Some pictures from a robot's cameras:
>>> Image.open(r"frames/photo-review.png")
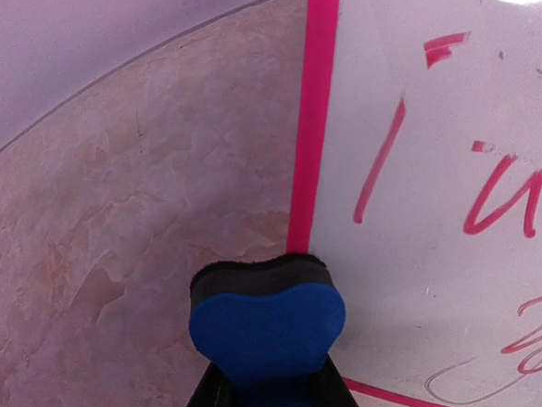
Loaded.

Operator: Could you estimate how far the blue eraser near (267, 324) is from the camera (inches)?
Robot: 2.8in
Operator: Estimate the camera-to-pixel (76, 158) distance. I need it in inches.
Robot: 8.7in
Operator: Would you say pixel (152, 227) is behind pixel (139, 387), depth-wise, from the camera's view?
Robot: yes
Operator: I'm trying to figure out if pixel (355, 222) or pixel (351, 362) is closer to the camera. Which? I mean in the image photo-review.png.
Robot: pixel (355, 222)
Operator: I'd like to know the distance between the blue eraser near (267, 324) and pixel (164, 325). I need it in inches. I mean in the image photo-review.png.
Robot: 4.2in
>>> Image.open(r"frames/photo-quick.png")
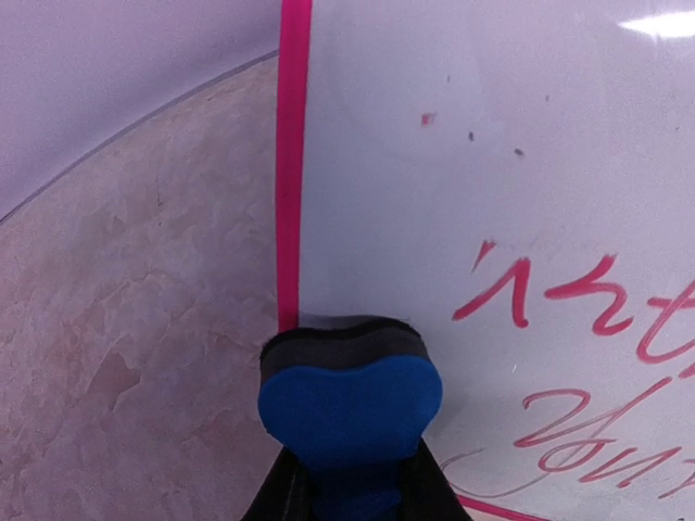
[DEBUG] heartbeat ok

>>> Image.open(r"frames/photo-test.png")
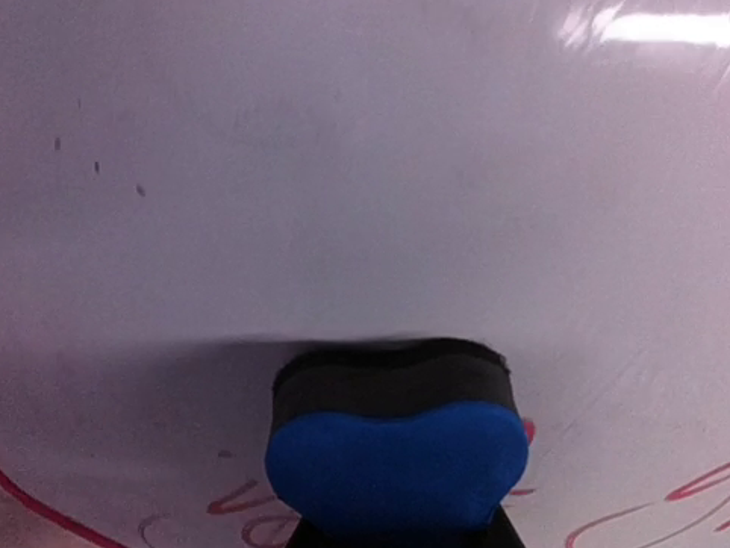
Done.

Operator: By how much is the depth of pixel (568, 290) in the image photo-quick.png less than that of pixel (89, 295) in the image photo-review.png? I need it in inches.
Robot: 3.7in
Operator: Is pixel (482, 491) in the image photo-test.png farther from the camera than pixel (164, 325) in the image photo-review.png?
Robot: no
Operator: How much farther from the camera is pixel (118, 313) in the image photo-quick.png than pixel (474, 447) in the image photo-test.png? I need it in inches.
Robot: 4.9in
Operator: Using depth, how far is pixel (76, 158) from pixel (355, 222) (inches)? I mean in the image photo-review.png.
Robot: 8.9in
